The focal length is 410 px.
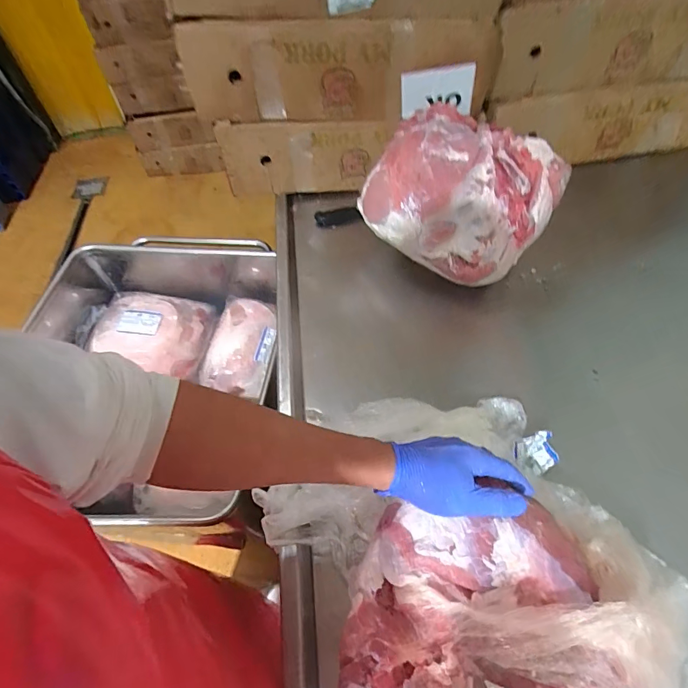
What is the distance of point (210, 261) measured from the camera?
1177 mm

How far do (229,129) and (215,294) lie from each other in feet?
1.853

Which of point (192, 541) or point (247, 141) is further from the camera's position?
point (192, 541)

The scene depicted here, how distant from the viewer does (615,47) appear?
0.791 meters

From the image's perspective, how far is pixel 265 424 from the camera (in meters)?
0.376

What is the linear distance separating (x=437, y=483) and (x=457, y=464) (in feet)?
0.098

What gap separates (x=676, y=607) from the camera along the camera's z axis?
37.2 cm

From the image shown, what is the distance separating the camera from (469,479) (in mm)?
394

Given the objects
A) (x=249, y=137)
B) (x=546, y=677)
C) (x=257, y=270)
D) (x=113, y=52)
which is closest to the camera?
(x=546, y=677)

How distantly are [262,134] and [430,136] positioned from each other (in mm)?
349

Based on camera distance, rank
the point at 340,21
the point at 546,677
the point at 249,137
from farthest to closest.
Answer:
1. the point at 249,137
2. the point at 340,21
3. the point at 546,677

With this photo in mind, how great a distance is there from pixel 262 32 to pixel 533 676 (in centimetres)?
91.6

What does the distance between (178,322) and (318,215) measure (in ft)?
1.760

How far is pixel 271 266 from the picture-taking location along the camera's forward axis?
1195mm

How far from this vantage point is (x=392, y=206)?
732mm

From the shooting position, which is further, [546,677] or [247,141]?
[247,141]

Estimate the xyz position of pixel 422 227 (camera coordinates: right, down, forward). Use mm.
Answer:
(137, -205, 722)

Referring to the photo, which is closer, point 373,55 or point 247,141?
point 373,55

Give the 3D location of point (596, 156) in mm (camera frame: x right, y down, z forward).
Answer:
(597, -442, 970)

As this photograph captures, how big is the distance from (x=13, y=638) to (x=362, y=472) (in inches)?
10.53

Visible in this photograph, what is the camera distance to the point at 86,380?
29.4 centimetres

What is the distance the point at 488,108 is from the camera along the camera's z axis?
89.9 cm

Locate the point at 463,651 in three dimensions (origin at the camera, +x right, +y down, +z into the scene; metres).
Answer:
(0.104, 0.268, 0.358)
